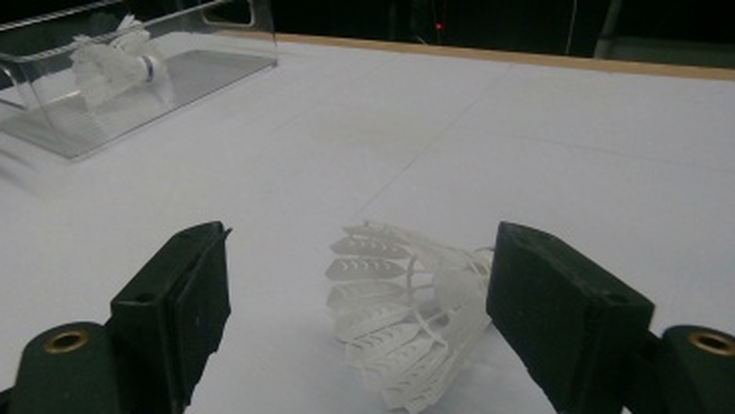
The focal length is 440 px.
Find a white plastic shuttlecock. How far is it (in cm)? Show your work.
Pixel: (119, 65)
Edge pixels: (76, 84), (152, 42)
Apparent size = sqrt((152 - 76)^2 + (84 - 42)^2) = 87 px
Physical size ≈ 6.8 cm
Depth = focal length * physical size / apparent size = 440 * 6.8 / 87 = 34.4 cm
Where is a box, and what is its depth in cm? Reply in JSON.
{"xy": [75, 73], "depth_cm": 30.8}
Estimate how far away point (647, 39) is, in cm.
114.6
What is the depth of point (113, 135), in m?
0.353
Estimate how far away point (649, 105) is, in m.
0.317
